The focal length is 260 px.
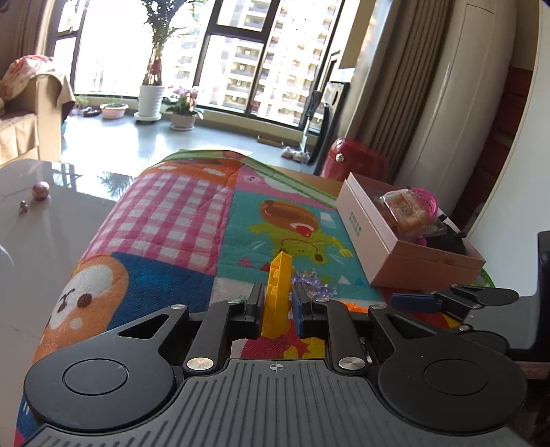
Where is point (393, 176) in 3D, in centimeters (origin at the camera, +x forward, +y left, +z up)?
(119.3, -58.3, 25.5)

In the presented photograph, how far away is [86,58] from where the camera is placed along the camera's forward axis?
2.127m

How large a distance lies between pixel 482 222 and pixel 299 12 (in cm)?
275.3

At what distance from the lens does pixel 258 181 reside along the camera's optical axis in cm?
44.4

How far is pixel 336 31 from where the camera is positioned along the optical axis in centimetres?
215.7

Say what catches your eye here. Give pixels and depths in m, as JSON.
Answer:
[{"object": "colourful play mat", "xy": [171, 213], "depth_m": 0.289}, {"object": "upright yellow toy brick", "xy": [275, 295], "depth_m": 0.135}]

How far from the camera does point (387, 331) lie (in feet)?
0.232

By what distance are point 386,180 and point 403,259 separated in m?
1.068

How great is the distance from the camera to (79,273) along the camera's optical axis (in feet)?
0.635

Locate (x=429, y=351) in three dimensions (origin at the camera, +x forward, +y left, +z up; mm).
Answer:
(54, -41, -33)

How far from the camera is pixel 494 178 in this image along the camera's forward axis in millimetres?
895

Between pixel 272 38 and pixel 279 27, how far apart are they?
164mm

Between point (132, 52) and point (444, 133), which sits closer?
point (444, 133)

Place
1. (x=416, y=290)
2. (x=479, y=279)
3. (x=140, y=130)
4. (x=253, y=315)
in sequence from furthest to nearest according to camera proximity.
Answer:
1. (x=140, y=130)
2. (x=479, y=279)
3. (x=416, y=290)
4. (x=253, y=315)

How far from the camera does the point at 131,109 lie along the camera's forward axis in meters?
2.501

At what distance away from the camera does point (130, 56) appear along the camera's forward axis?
2233 mm

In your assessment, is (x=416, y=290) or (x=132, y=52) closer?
(x=416, y=290)

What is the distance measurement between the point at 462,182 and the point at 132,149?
2159 mm
